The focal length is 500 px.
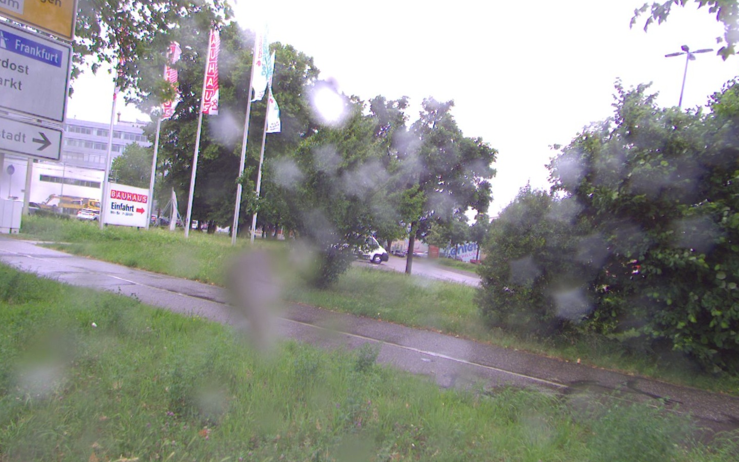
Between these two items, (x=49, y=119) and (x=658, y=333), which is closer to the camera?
(x=49, y=119)

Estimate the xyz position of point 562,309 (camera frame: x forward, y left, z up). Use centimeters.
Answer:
(922, -352, -138)

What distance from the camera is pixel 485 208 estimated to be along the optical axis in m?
20.5

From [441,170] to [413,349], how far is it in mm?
14481

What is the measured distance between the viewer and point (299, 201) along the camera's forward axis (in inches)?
483

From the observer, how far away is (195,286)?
11967 mm

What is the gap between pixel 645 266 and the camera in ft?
27.1

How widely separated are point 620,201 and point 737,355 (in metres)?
3.11

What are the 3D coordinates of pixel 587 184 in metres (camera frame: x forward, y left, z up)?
(9.59, -4.08, 0.84)

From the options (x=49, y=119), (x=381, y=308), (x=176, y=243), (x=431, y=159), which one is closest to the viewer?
(x=49, y=119)

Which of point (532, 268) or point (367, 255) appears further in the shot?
point (367, 255)

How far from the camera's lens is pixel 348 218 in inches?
529

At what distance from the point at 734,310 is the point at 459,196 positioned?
40.2ft

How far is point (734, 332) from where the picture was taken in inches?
305

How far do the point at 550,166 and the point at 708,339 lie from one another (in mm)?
4188

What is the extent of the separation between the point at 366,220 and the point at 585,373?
6.92 m

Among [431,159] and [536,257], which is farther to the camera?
[431,159]

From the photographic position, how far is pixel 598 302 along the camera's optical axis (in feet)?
30.8

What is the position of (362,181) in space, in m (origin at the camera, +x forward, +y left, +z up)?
(13.80, 0.19, 1.27)

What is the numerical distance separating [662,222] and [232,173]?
44.2m

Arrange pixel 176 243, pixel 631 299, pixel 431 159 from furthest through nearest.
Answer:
1. pixel 176 243
2. pixel 431 159
3. pixel 631 299

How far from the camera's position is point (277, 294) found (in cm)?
1155

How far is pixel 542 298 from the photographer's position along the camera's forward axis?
9.42 meters
